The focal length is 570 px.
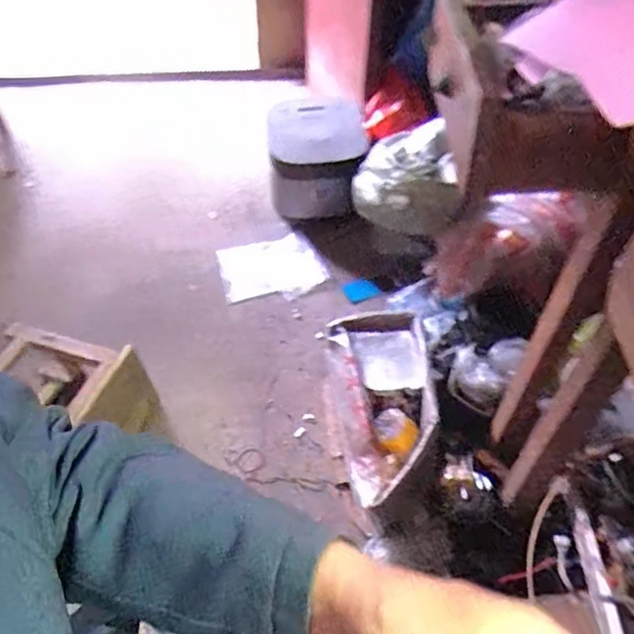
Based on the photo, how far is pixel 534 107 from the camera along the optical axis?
60.4 centimetres

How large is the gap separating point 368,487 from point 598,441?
0.359 meters

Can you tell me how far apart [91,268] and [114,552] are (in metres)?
1.412

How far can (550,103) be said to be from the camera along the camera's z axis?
598 millimetres

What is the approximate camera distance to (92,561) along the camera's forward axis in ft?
1.063

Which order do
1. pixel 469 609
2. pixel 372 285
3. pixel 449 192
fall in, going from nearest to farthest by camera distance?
pixel 469 609, pixel 449 192, pixel 372 285

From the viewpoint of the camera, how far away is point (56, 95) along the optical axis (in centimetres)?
176.8

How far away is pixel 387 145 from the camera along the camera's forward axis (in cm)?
142.2

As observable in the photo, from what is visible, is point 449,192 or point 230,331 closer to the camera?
point 449,192

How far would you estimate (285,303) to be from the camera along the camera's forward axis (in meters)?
1.366

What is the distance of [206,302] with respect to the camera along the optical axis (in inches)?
53.94

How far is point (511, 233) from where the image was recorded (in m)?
1.123

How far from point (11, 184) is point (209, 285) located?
68.3 centimetres

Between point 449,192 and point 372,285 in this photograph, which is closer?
point 449,192

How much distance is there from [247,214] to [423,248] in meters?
0.489

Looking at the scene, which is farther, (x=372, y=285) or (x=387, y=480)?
(x=372, y=285)

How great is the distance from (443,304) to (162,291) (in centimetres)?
70.9

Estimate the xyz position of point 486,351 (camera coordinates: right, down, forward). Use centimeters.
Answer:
(32.5, 6.7, 108.9)

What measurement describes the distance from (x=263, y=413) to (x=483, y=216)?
60.6 centimetres

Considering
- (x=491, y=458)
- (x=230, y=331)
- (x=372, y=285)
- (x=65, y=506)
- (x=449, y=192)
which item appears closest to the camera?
(x=65, y=506)

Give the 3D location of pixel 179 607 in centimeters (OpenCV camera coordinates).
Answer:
(-7.5, 15.8, 31.0)

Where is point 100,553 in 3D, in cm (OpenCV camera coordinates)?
(-12.4, 13.5, 32.5)

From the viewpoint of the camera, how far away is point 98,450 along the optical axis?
13.61 inches
